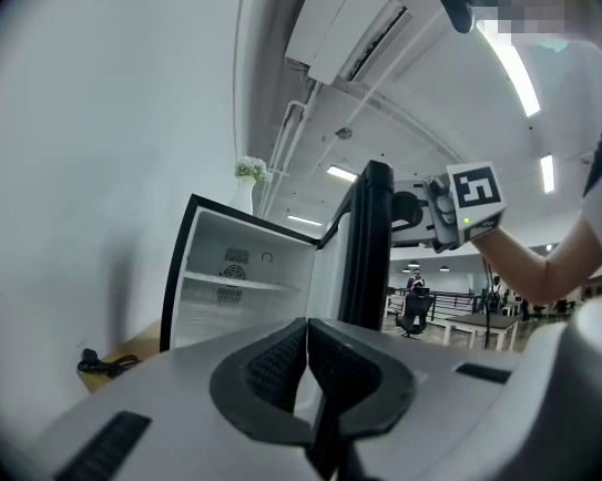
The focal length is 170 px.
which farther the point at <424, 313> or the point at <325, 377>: the point at <424, 313>
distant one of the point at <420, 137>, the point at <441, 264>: the point at <441, 264>
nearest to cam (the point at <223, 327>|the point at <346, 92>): the point at <223, 327>
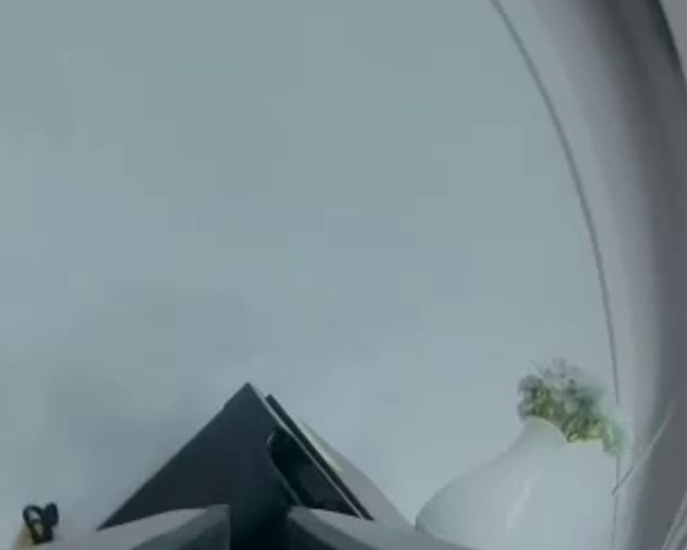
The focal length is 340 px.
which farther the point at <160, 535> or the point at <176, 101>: the point at <176, 101>
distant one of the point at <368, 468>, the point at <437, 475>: the point at <437, 475>
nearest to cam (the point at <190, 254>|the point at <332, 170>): the point at <190, 254>
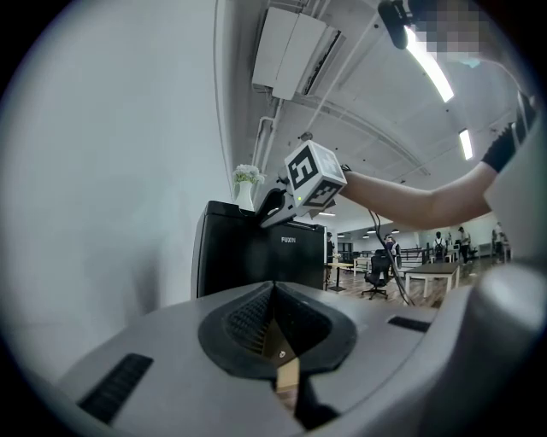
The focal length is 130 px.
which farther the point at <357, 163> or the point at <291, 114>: the point at <357, 163>
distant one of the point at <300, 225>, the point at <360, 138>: the point at <360, 138>
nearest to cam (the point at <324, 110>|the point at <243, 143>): the point at <324, 110>
